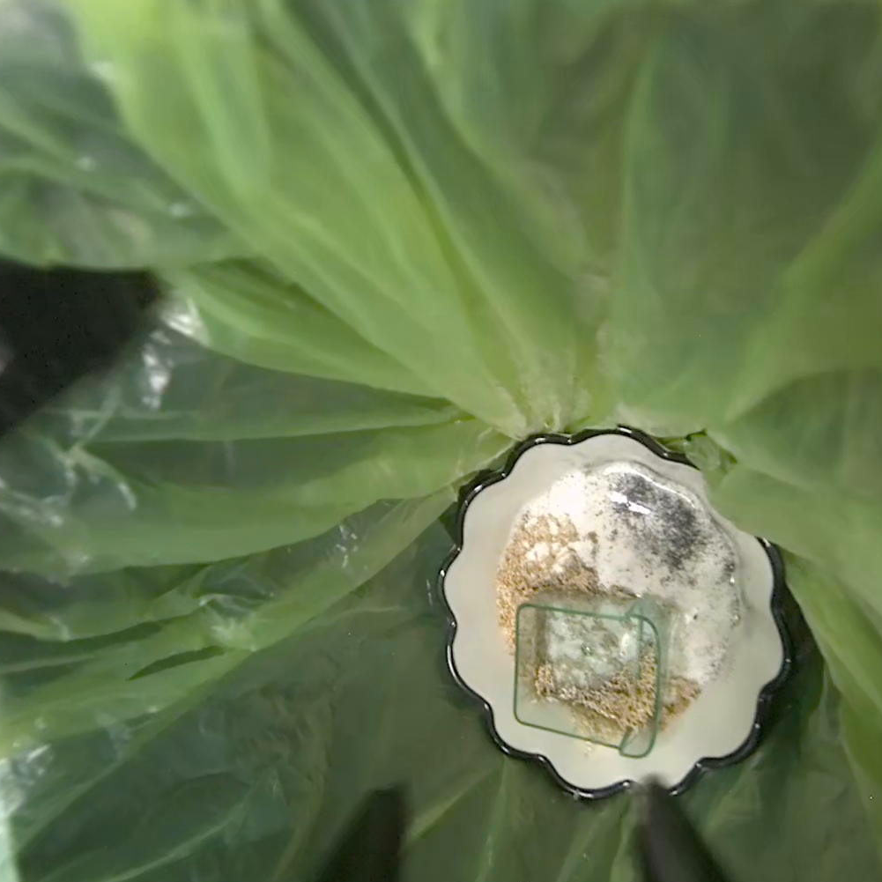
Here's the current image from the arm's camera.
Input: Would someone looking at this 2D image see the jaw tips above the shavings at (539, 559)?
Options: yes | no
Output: no
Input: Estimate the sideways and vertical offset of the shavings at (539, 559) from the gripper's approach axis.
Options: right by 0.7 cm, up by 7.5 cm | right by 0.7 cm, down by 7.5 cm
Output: right by 0.7 cm, down by 7.5 cm
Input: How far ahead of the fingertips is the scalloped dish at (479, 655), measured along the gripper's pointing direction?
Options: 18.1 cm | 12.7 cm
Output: 12.7 cm
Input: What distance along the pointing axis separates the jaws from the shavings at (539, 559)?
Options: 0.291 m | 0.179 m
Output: 0.179 m
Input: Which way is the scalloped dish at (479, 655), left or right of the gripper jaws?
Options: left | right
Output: left
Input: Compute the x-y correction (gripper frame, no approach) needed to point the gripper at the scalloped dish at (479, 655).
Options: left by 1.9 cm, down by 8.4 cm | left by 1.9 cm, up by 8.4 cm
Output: left by 1.9 cm, down by 8.4 cm
